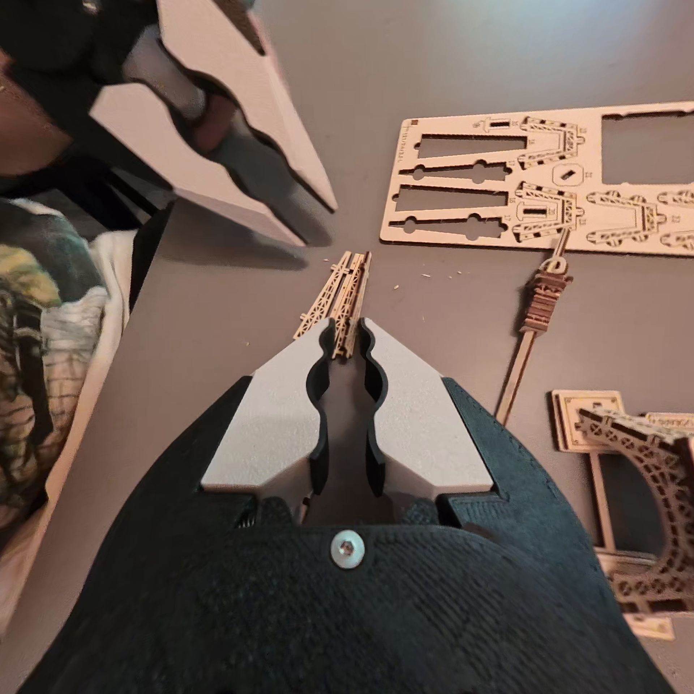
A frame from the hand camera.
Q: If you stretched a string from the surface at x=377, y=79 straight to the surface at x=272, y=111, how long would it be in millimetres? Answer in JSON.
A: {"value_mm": 127}
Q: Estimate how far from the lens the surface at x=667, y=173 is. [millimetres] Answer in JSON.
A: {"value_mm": 145}
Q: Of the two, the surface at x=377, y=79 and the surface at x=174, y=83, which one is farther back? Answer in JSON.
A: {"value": "surface at x=377, y=79"}
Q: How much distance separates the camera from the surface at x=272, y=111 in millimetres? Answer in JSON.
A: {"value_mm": 127}
